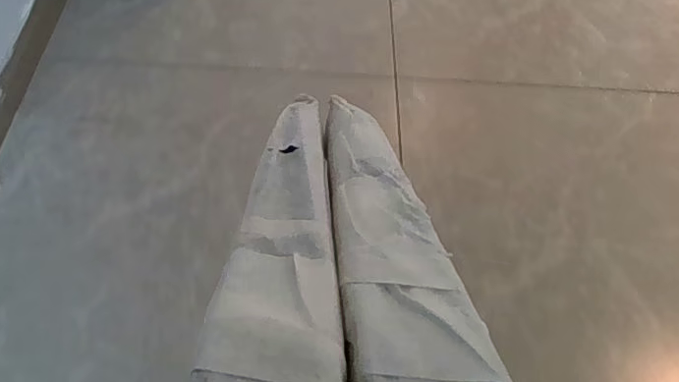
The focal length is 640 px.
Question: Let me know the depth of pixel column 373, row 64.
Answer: Around 1099 mm.

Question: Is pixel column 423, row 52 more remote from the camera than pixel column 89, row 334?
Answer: Yes.

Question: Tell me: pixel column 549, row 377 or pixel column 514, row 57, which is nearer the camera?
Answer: Pixel column 549, row 377.

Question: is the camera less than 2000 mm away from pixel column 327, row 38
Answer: Yes.

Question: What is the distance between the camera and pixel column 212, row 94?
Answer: Around 1025 mm.

